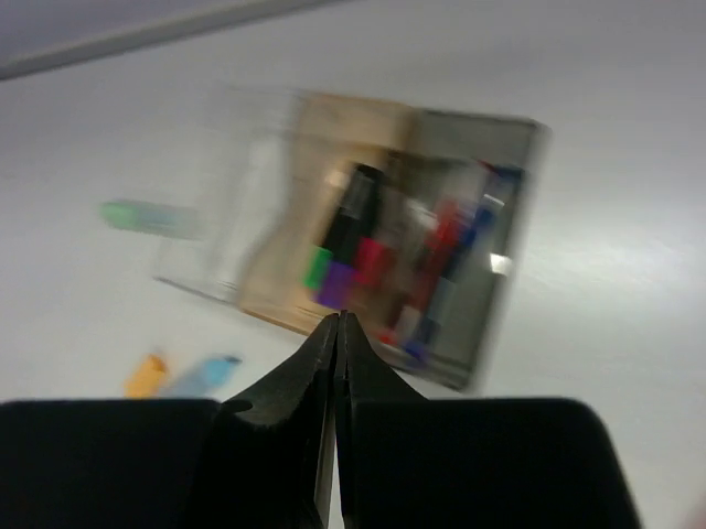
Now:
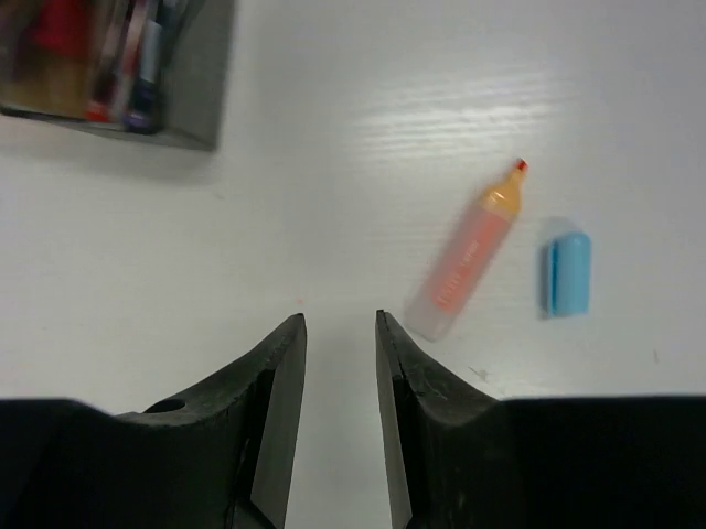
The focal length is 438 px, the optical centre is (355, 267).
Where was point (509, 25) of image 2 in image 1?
out of view
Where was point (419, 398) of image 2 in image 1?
on the gripper
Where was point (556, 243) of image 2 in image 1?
out of view
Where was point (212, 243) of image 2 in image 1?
hidden
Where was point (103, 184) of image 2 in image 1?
hidden
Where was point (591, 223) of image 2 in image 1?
out of view
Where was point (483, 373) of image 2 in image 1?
out of view
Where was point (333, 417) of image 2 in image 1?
out of view
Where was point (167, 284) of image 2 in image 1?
hidden
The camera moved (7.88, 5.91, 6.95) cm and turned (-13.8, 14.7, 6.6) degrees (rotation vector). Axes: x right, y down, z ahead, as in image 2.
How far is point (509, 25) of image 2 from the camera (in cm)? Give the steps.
Match in image 1: out of view, so can't triangulate
Depth ≈ 22.4 cm
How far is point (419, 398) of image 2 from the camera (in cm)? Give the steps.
Match in image 1: it moves with the camera, so can't triangulate
Depth ≈ 7.7 cm
